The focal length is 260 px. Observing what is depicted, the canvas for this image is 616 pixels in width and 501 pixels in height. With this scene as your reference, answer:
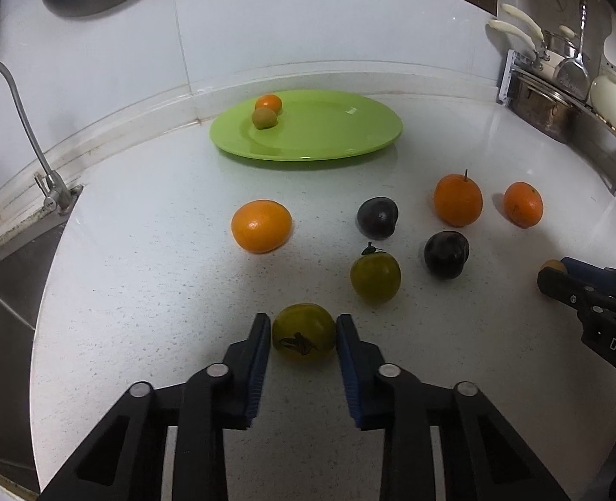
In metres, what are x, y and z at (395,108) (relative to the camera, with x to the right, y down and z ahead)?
(0.136, -0.219, 0.349)

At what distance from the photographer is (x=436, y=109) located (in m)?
0.366

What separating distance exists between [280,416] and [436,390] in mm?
71

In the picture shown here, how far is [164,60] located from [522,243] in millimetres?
470

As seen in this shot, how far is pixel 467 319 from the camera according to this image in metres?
0.130

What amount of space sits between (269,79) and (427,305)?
0.367 metres

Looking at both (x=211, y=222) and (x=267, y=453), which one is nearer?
(x=267, y=453)

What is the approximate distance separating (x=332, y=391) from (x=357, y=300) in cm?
5.2

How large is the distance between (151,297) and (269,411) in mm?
102

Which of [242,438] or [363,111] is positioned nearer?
[242,438]

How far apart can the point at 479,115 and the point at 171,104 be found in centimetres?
53.3

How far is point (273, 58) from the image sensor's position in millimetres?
318

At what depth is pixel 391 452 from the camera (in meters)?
0.045

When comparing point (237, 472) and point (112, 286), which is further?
point (112, 286)

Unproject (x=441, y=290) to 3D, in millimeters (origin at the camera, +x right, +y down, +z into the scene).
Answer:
(81, 24, 144)

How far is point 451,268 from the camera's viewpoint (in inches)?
5.31

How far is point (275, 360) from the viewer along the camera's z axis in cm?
12.2

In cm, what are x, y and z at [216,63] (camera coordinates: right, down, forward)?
(-13.1, -27.1, 29.3)

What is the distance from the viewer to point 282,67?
33.4 centimetres

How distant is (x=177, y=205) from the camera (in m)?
0.206

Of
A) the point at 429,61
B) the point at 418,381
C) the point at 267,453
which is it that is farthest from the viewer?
the point at 429,61

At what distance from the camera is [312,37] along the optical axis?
1.006 feet

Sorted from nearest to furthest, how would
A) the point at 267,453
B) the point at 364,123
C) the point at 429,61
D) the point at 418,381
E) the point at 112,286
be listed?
the point at 418,381 → the point at 267,453 → the point at 112,286 → the point at 364,123 → the point at 429,61
